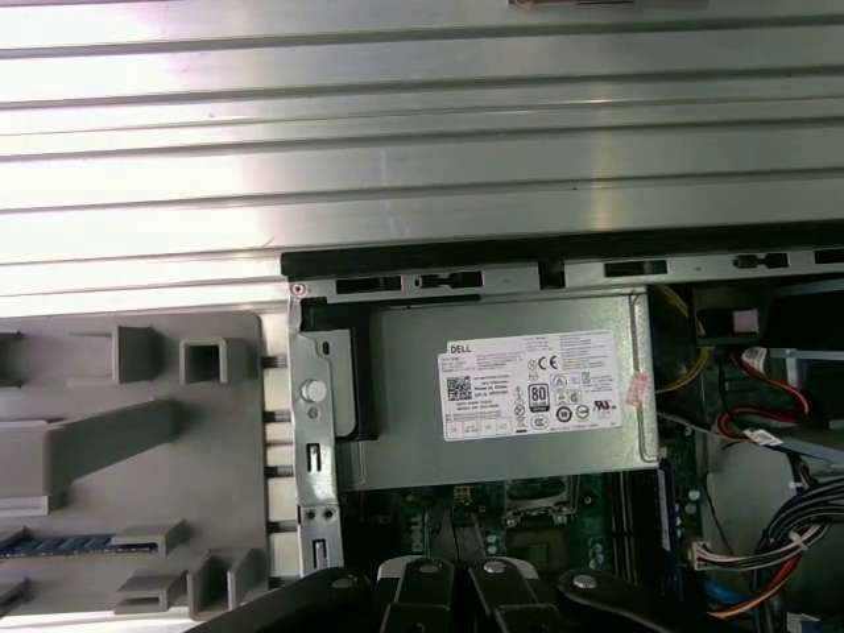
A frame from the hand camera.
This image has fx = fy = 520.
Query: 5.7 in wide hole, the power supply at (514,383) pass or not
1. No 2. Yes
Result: 2
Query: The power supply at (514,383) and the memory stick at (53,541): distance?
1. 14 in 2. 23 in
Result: 1
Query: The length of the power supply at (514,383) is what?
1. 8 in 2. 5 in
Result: 2
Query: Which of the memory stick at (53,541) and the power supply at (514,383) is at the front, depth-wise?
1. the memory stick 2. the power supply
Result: 2
